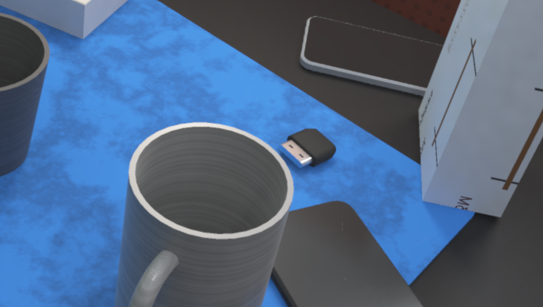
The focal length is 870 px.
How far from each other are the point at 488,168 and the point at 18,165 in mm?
306

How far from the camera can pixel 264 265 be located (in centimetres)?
42.8

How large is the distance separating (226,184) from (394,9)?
1.789ft

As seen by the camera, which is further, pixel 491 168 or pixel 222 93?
pixel 222 93

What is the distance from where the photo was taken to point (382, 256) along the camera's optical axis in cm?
54.3

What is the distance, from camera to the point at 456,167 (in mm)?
577

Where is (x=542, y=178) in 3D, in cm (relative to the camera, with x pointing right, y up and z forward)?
(20.3, -1.9, 64.8)

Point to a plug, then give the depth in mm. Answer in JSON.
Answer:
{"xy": [308, 148], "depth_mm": 604}

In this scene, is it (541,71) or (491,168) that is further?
(491,168)

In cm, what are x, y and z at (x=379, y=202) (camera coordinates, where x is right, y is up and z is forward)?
(7.4, -3.4, 59.2)

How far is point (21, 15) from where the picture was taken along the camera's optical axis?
0.674 metres

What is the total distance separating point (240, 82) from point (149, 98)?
0.247 ft

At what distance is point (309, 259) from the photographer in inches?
20.87

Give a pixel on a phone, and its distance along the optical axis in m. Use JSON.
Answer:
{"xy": [368, 55], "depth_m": 0.712}

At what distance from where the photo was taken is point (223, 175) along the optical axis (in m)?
0.471

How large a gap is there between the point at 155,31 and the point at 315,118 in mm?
151

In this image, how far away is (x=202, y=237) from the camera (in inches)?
15.40

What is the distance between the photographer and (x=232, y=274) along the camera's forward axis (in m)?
0.413
